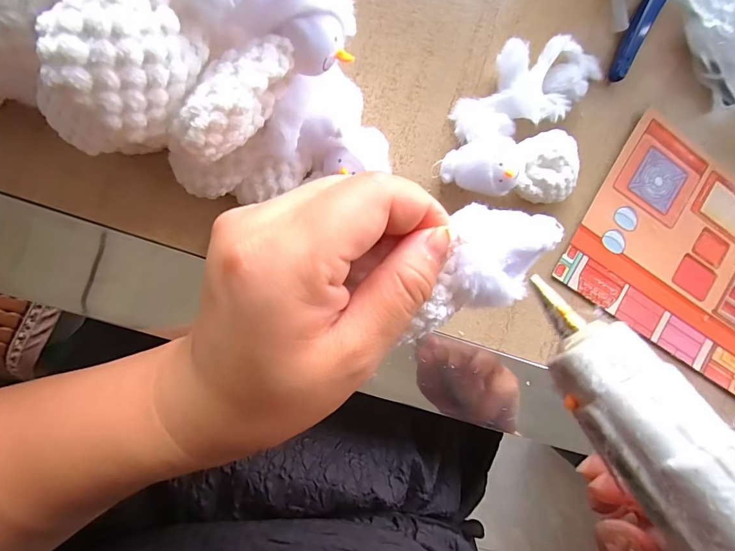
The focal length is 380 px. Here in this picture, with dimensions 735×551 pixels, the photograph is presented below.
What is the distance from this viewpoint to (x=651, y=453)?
9.6 centimetres

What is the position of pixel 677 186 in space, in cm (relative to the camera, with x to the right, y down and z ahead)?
(21.1, -6.0, 25.6)

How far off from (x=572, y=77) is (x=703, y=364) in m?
0.222

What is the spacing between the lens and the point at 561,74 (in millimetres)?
223

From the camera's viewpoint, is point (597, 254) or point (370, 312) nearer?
point (370, 312)

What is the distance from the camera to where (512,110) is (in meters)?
0.216

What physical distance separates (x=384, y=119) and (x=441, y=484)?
10.15 inches

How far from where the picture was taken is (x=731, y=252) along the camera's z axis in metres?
0.267

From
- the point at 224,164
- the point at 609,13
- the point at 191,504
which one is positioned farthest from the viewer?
the point at 609,13

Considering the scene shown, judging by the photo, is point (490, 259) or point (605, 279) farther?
point (605, 279)

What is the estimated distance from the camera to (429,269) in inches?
4.79

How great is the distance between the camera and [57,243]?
0.806 feet

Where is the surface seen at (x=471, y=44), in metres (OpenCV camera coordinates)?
(0.063, -0.141, 0.231)

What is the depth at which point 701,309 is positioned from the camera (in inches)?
10.47

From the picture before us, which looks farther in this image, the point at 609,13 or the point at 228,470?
the point at 609,13

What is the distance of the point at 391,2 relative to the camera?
0.221 m

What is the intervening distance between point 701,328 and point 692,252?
5.5 cm

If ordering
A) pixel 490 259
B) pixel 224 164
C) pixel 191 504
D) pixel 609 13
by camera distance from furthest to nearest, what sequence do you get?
pixel 609 13
pixel 191 504
pixel 224 164
pixel 490 259

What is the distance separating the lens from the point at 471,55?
0.758 feet

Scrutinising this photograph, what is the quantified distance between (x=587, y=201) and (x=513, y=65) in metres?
0.099

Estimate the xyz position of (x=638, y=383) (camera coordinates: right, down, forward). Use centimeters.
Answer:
(7.5, 3.0, 10.3)

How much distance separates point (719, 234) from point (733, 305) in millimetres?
53

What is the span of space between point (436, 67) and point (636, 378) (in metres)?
0.200
